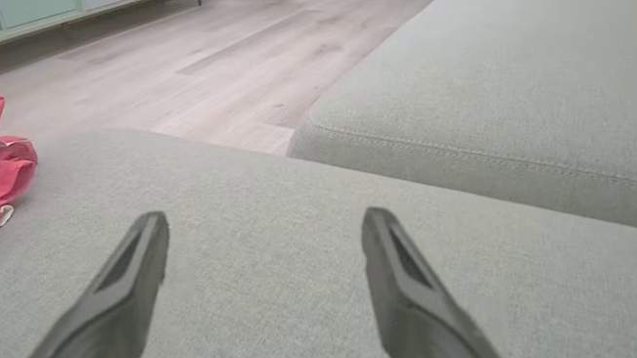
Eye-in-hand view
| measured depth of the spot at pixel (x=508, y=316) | 0.282 m |
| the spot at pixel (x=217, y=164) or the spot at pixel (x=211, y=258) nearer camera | the spot at pixel (x=211, y=258) |
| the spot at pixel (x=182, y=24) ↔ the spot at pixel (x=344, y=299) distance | 2.688 m |
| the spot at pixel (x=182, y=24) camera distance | 2.680 m |
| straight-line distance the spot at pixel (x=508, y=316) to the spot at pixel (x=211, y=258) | 0.186 m |
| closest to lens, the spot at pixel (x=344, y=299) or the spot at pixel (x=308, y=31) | the spot at pixel (x=344, y=299) |
